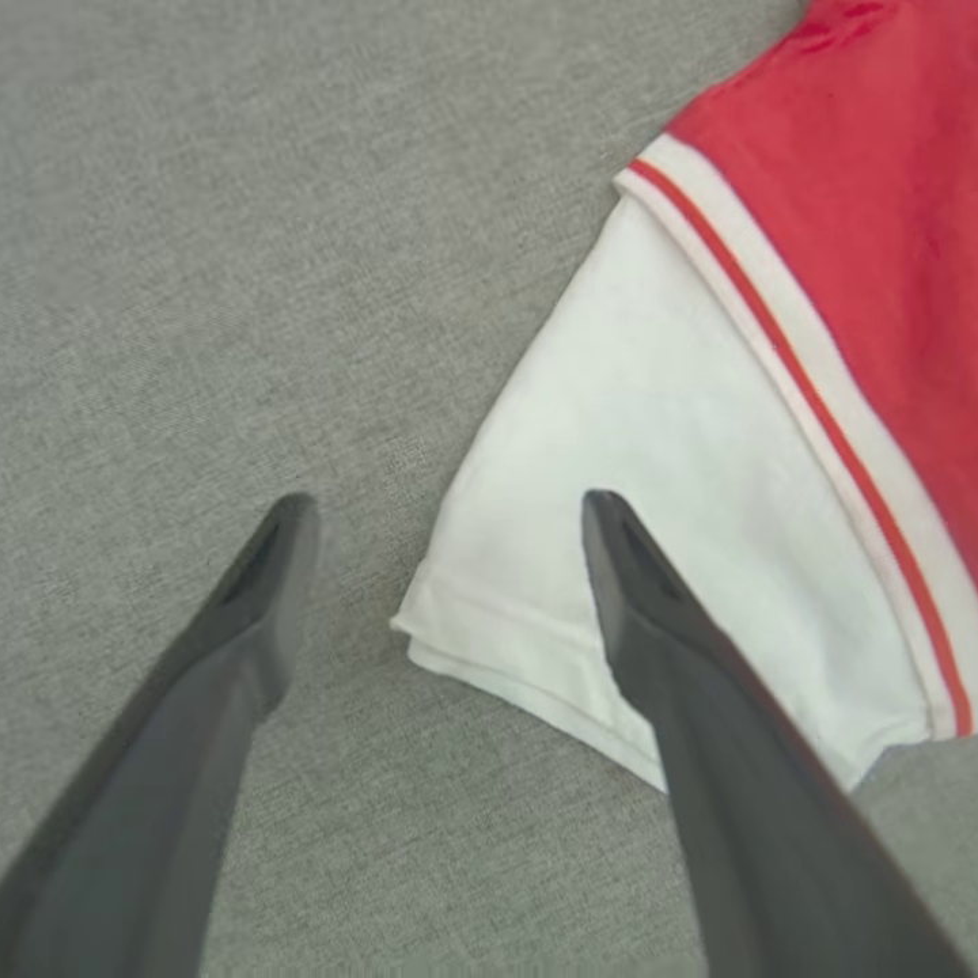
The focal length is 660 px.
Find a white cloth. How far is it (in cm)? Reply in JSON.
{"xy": [640, 409], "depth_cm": 15.4}
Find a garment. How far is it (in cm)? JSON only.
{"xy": [966, 201], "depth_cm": 15.2}
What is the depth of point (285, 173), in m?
0.157
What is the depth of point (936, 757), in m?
0.160
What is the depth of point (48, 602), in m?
0.154
